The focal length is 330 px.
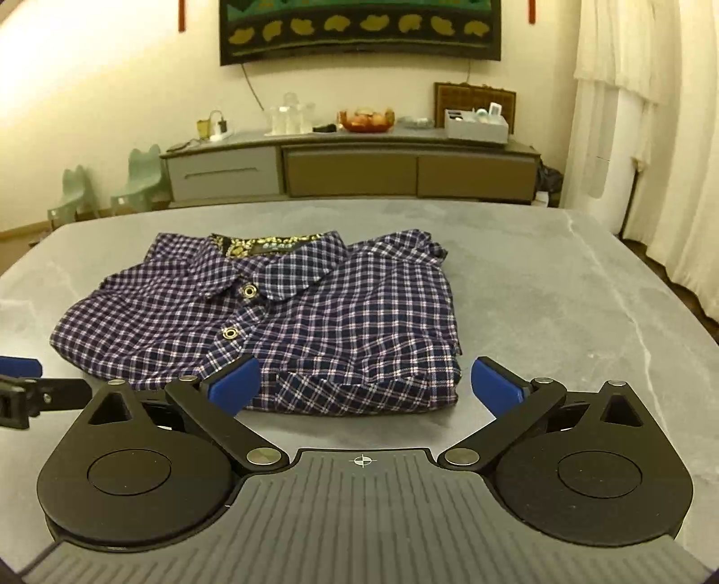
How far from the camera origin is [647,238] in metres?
1.18

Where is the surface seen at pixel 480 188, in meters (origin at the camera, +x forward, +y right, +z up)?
(1.298, 0.475, 0.420)

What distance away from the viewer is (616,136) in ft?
3.33

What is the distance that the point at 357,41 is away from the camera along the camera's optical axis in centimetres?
120.9

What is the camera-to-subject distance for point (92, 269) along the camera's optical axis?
32.5 cm

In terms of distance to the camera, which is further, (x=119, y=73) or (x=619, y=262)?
(x=119, y=73)

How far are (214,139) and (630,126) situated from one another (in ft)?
6.32

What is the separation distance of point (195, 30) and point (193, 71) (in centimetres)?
24.8

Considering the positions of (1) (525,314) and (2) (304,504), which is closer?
(2) (304,504)

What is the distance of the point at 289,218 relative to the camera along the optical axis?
1.422ft

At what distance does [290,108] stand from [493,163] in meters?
0.91

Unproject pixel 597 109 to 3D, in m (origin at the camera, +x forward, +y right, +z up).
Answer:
(1.031, 1.001, 0.778)

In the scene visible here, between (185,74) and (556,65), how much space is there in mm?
1950

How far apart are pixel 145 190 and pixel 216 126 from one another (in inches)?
20.58

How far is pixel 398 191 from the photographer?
1341mm

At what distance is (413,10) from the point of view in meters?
1.10

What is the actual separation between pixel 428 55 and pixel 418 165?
2.048 ft

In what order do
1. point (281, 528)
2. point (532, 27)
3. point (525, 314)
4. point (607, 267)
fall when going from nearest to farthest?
point (281, 528)
point (525, 314)
point (607, 267)
point (532, 27)

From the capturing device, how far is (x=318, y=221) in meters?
0.42

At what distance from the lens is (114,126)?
1446mm

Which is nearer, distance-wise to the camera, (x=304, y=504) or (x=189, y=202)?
(x=304, y=504)

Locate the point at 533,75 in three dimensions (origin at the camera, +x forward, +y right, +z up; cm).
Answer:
(126.9, 83.7, 107.6)

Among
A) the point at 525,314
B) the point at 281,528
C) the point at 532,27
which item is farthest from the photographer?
the point at 532,27
